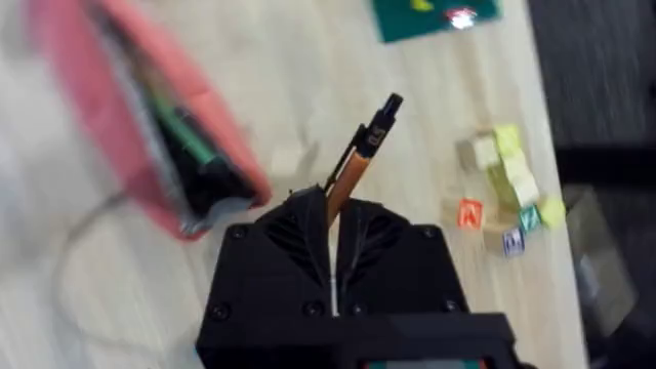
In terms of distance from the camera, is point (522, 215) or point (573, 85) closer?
point (522, 215)

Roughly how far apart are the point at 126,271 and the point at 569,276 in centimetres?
52.5

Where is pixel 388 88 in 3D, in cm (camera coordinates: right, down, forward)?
(5.9, -9.5, 39.5)

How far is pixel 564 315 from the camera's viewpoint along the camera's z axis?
499 millimetres

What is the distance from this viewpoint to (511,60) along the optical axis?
44.9 centimetres

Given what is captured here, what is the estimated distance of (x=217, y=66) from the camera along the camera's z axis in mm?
337

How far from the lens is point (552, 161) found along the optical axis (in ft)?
1.56

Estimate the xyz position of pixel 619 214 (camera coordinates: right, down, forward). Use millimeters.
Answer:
(1245, 155, 1625)

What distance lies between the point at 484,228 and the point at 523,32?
0.793ft

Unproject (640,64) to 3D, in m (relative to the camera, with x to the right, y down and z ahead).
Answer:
(1.463, -0.549, 1.783)

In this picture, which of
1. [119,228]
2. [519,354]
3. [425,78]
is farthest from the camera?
[519,354]

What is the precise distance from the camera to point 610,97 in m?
1.72

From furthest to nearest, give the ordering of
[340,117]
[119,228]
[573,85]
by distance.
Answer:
[573,85]
[340,117]
[119,228]

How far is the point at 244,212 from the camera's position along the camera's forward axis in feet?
1.15

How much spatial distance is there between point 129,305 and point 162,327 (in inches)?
1.34

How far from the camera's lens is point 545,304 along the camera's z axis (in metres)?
0.49

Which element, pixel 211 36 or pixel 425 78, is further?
pixel 425 78

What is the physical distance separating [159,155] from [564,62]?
6.060 feet

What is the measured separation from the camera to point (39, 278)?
29.9 centimetres

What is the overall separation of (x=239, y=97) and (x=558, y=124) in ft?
5.46

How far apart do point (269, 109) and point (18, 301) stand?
10.03 inches

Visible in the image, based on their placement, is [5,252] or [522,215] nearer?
[5,252]

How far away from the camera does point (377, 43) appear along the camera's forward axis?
389 mm
